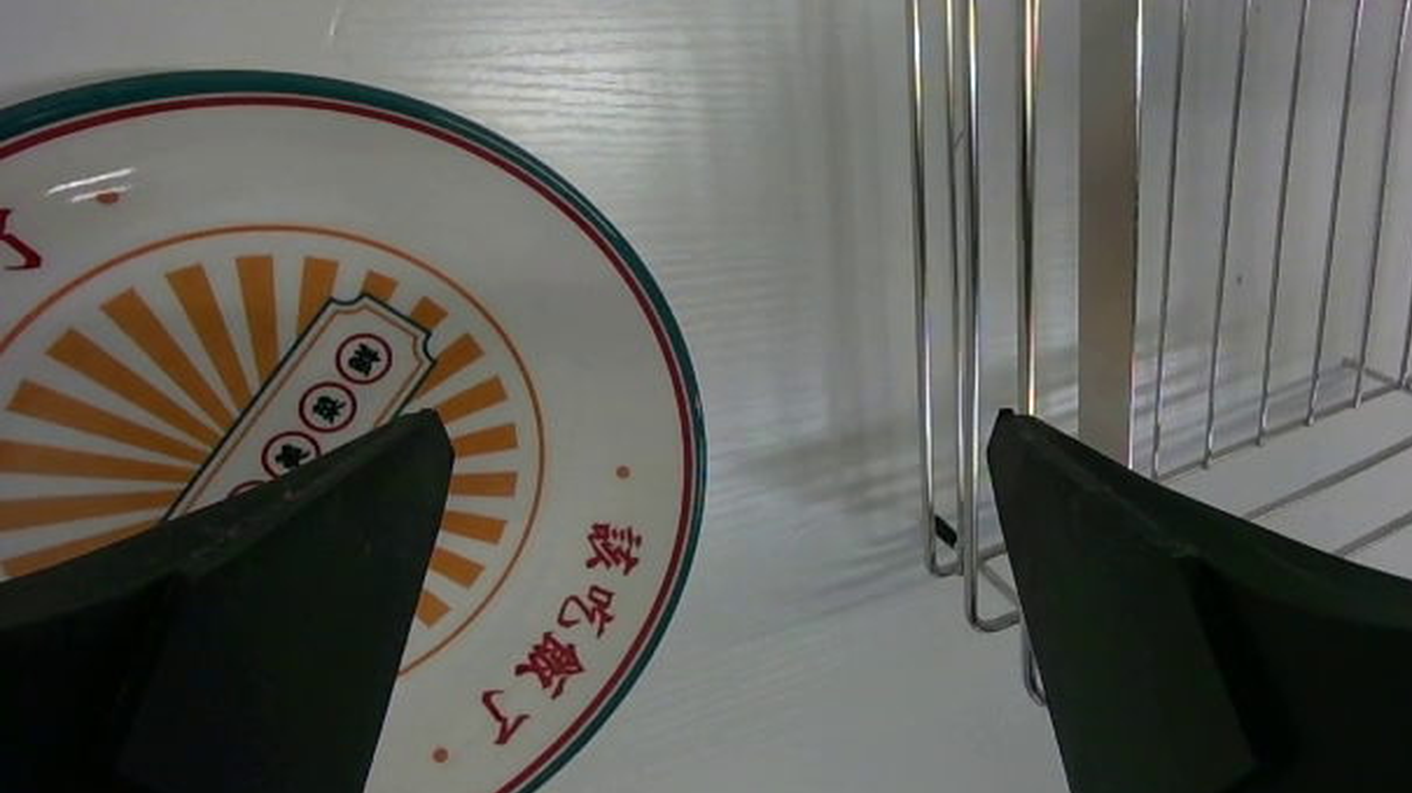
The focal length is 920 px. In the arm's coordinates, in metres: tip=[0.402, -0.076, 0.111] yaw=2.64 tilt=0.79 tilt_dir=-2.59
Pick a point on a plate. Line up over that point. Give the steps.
Plate: pixel (257, 267)
Spot straight below the gripper: (564, 326)
Offset right in the image ≈ -0.066 m
Offset up in the image ≈ 0.021 m
Image right, in the arm's axes = (cos(yaw), sin(yaw)) = (cos(2.64), sin(2.64)) = (-0.877, 0.481)
Image up, in the arm's axes = (-sin(yaw), cos(yaw)) = (-0.481, -0.877)
Move = offset right × image right + offset up × image up = -0.066 × (-0.877, 0.481) + 0.021 × (-0.481, -0.877) = (0.048, -0.050) m
Target = tip + move = (0.402, -0.076) + (0.048, -0.050) = (0.450, -0.126) m
Distance to move = √(0.048² + (-0.050)²) = 0.069 m
Lined up before the move (within 0.02 m)? 0.069 ≥ 0.02, so no
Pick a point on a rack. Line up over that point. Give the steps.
Rack: pixel (1200, 36)
Spot straight below the gripper: (564, 326)
Offset right in the image ≈ 0.232 m
Offset up in the image ≈ 0.080 m
Image right, in the arm's axes = (cos(yaw), sin(yaw)) = (cos(2.64), sin(2.64)) = (-0.877, 0.481)
Image up, in the arm's axes = (-sin(yaw), cos(yaw)) = (-0.481, -0.877)
Move = offset right × image right + offset up × image up = 0.232 × (-0.877, 0.481) + 0.080 × (-0.481, -0.877) = (-0.242, 0.041) m
Target = tip + move = (0.402, -0.076) + (-0.242, 0.041) = (0.160, -0.035) m
Distance to move = √((-0.242)² + 0.041²) = 0.245 m
Lined up before the move (within 0.02 m)? 0.245 ≥ 0.02, so no
